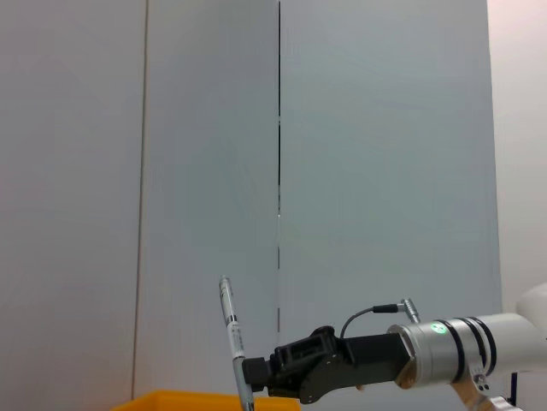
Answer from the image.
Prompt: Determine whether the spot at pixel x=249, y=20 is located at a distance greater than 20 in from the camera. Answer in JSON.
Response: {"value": true}

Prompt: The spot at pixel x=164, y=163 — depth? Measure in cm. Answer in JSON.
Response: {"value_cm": 68.9}

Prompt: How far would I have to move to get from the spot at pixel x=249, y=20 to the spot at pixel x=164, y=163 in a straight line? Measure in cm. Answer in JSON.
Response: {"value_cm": 37.4}

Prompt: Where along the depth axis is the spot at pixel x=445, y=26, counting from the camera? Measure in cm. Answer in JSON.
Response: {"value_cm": 96.5}

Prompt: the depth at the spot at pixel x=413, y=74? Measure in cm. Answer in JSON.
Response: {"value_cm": 96.6}

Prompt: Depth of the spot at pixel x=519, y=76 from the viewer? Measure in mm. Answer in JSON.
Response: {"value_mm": 2421}

